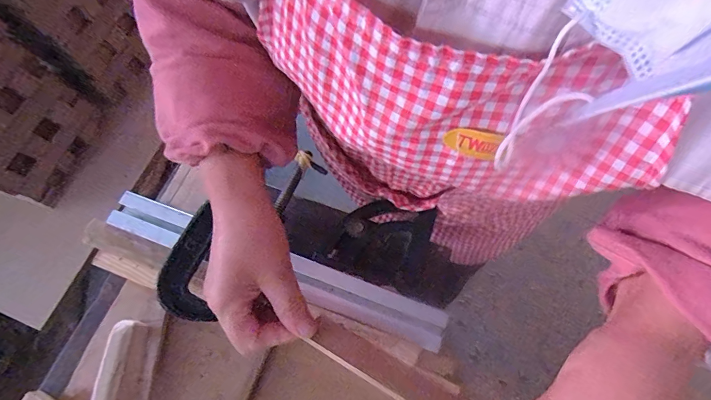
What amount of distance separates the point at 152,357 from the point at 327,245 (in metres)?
0.203

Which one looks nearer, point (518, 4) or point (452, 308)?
point (518, 4)

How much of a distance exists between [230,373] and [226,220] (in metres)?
0.194

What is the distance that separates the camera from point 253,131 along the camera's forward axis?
28.2 centimetres

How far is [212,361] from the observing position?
1.249 ft

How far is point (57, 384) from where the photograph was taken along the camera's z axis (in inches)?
15.36

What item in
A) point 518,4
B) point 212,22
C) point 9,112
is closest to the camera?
point 518,4

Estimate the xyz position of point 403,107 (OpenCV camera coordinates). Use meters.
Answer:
(0.025, -0.048, 0.196)

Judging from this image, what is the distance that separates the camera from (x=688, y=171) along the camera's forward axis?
18.3 centimetres

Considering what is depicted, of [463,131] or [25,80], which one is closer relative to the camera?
[463,131]

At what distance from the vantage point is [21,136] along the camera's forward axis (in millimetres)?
479

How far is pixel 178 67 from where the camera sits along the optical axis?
269mm

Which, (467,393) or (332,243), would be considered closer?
(467,393)

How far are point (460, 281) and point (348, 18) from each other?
0.298 metres

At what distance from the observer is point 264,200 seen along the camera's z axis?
284 mm

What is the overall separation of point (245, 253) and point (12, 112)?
1.368 ft

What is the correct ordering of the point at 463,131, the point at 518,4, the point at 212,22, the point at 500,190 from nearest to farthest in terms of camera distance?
the point at 518,4, the point at 463,131, the point at 500,190, the point at 212,22

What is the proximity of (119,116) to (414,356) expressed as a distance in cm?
57.7

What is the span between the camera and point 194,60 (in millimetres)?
273

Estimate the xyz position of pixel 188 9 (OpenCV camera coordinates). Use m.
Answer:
(-0.122, -0.139, 0.277)

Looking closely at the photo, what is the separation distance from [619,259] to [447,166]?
13.3 cm

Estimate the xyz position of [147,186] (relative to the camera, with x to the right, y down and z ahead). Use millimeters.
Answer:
(-312, -20, 568)

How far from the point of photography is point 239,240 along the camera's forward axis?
0.881ft
